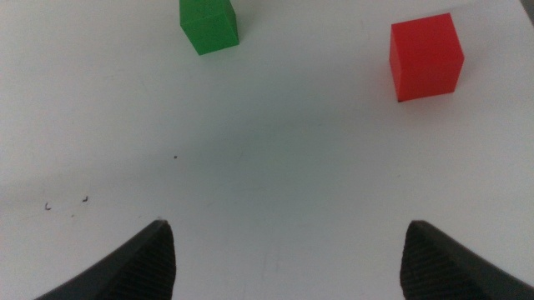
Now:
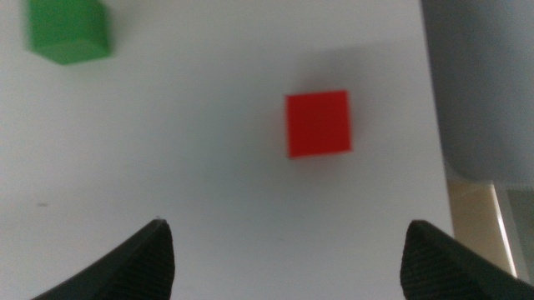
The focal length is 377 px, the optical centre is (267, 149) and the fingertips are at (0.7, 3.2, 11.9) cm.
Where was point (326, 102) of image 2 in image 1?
[432, 25]
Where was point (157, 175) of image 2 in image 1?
[274, 126]
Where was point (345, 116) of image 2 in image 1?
[452, 33]
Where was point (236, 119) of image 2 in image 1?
[345, 75]
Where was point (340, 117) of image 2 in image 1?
[448, 34]
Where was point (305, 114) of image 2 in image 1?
[414, 37]
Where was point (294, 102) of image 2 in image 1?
[400, 29]
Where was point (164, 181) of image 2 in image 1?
[280, 131]
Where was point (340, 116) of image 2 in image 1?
[448, 34]
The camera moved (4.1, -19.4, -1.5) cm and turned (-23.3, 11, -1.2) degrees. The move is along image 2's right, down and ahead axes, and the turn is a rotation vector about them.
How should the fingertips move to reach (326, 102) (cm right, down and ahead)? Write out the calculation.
Same point in image 1: (432, 25)
Lens distortion: small
Corrected for the turn = (432, 25) rotated by (23.3, -11, 1.2) degrees = (385, -162)
Parallax in y = -162 - 102 = -264 px
Pixels from centre = -162 - 149 = -311 px
Depth = (focal length * move down - pixels from centre * move ahead) / parallax = (377 * (-19.4) - (-311) * (-1.5)) / (-264) = (-7313.8 - 466.5) / (-264) = -7780.3 / (-264) = 29.5 cm
Right of the camera = (x - centre x) * depth / focal length = (326 - 267) * 29.5 / 377 = 4.6 cm
Down from the camera = (y - centre y) * depth / focal length = (102 - 149) * 29.5 / 377 = -3.7 cm
From the fingertips = (right, down, depth) - fingertips = (4.6, -3.7, 29.5) - (0.7, 3.2, 11.9) = (3.9, -6.9, 17.6) cm
Between the fingers? no
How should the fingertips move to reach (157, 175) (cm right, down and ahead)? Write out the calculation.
Same point in image 1: (274, 126)
Lens distortion: small
Corrected for the turn = (274, 126) rotated by (23.3, -11, 1.2) degrees = (199, -44)
Parallax in y = -44 - 175 = -219 px
Pixels from centre = -44 - 149 = -193 px
Depth = (focal length * move down - pixels from centre * move ahead) / parallax = (377 * (-19.4) - (-193) * (-1.5)) / (-219) = (-7313.8 - 289.5) / (-219) = -7603.3 / (-219) = 34.7 cm
Right of the camera = (x - centre x) * depth / focal length = (157 - 267) * 34.7 / 377 = -10.1 cm
Down from the camera = (y - centre y) * depth / focal length = (175 - 149) * 34.7 / 377 = 2.4 cm
From the fingertips = (right, down, depth) - fingertips = (-10.1, 2.4, 34.7) - (0.7, 3.2, 11.9) = (-10.8, -0.8, 22.8) cm
Between the fingers? no
